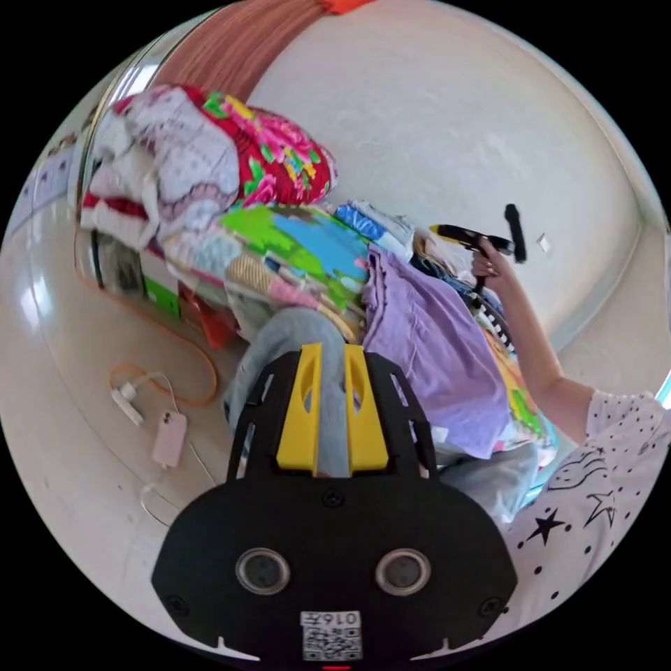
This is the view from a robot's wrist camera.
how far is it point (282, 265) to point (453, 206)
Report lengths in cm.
141.3
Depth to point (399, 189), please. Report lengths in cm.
107.7
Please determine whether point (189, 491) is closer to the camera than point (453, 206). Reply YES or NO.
YES
